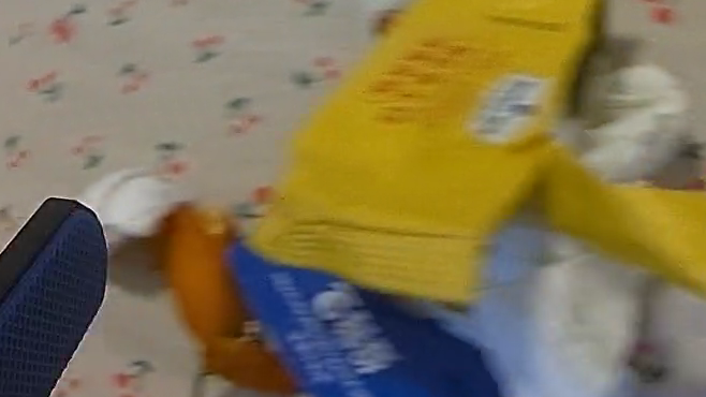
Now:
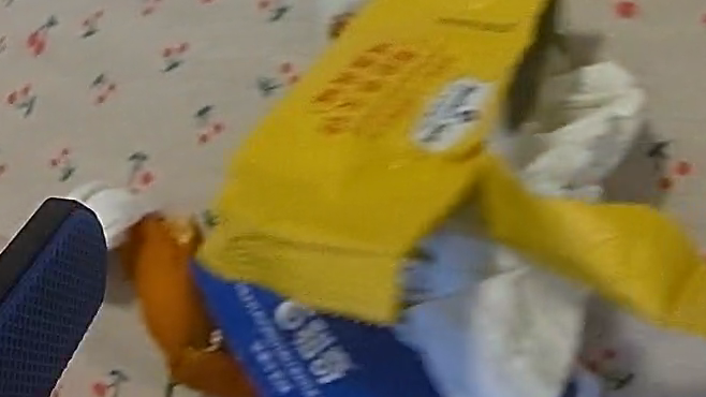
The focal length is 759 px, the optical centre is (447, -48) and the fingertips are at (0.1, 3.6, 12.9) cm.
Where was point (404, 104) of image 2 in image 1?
[460, 97]
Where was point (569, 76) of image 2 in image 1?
[610, 77]
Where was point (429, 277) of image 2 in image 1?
[493, 264]
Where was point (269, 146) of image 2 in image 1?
[328, 134]
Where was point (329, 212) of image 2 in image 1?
[395, 198]
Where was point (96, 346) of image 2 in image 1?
[116, 337]
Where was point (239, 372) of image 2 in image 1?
[276, 362]
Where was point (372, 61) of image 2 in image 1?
[426, 55]
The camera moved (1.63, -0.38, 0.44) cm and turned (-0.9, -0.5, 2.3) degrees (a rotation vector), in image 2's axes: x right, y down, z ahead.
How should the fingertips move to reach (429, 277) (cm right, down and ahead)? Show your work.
Same point in image 1: (493, 264)
Lens distortion: too large to triangulate
Depth by eye ≈ 13.5 cm
Right of the camera ≈ -0.3 cm
Down from the camera ≈ 6.2 cm
Offset = (right, down, depth) - fingertips = (-0.3, 6.2, 13.5) - (0.1, 3.6, 12.9) = (-0.4, 2.6, 0.6) cm
Would closing now pinch that exact spot? no
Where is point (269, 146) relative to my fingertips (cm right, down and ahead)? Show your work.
Same point in image 1: (328, 134)
Lens distortion: small
Without the rotation = (328, 134) rotated by (0.9, 0.5, -2.3) degrees = (342, 126)
Shift in x = 342 - 269 = 73 px
Pixels from centre = 342 - 447 = -105 px
Depth = (focal length × move right - pixels from centre × move ahead) / shift = (759 × 1.63 - (-105) × 0.44) / 73 = (1237.17 - (-46.2)) / 73 = 1283.37 / 73 = 17.6 cm
Right of the camera ≈ -4.3 cm
Down from the camera ≈ 4.7 cm
Offset = (right, down, depth) - fingertips = (-4.3, 4.7, 17.6) - (0.1, 3.6, 12.9) = (-4.4, 1.1, 4.7) cm
Would closing now pinch that exact spot? no
